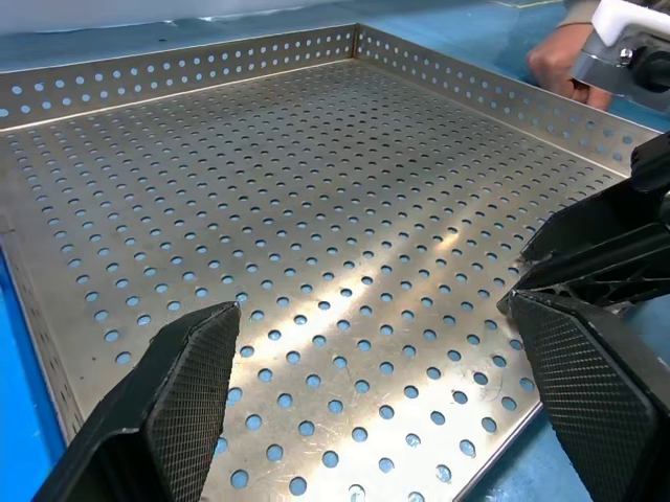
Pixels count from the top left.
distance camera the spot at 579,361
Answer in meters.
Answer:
0.075 meters
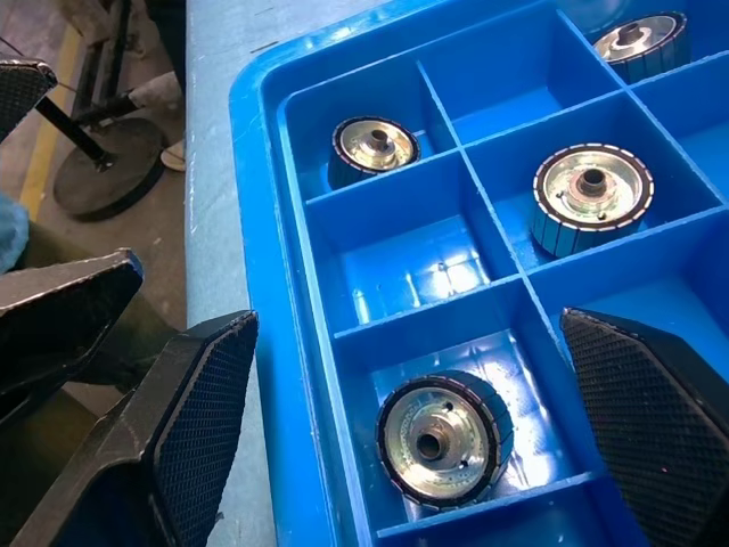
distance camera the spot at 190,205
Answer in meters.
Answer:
0.226 meters
